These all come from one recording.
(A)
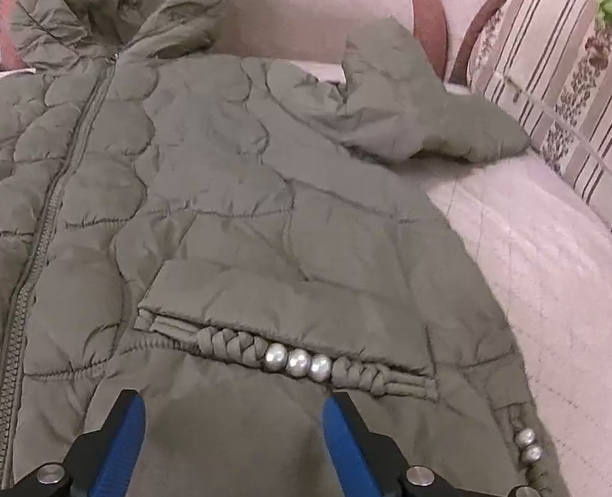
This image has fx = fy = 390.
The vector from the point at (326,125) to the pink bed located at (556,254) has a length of 0.266 meters.
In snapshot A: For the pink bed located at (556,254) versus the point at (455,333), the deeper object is the pink bed located at (556,254).
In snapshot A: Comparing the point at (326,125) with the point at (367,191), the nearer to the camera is the point at (367,191).
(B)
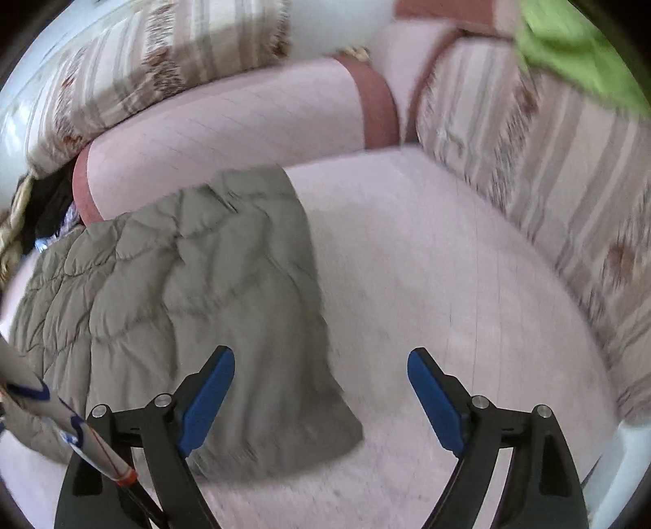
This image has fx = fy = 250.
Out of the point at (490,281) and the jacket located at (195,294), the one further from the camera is the point at (490,281).
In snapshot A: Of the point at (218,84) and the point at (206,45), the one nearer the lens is the point at (218,84).
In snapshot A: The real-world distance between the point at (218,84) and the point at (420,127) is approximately 0.201 meters.
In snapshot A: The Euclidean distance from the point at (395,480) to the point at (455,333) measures 0.132 meters.
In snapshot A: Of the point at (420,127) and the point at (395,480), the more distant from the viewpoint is the point at (420,127).
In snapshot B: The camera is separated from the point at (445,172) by 0.431 meters.
